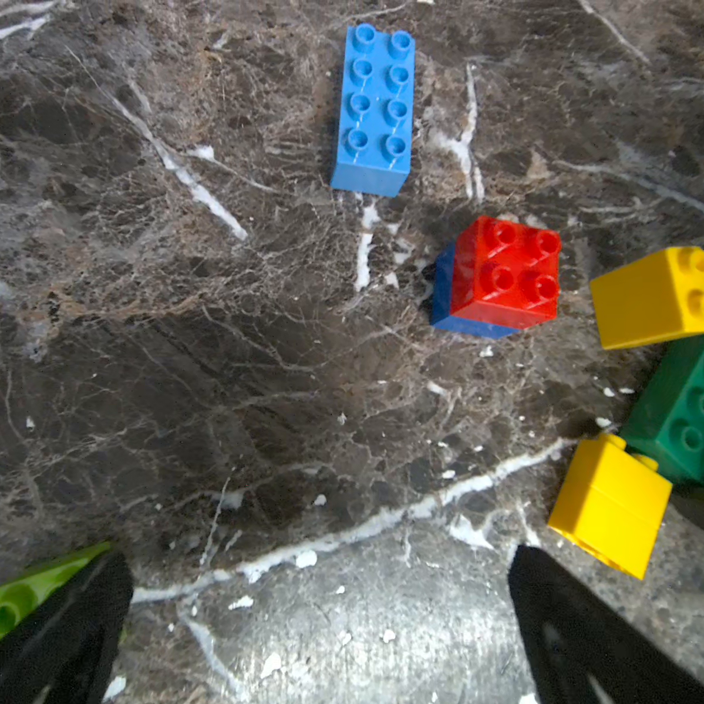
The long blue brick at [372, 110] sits 0.169 meters from the camera.
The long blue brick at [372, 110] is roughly 0.030 meters across.
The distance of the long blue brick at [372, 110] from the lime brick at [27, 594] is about 0.207 meters.
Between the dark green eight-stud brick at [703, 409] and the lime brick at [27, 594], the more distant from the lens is the dark green eight-stud brick.
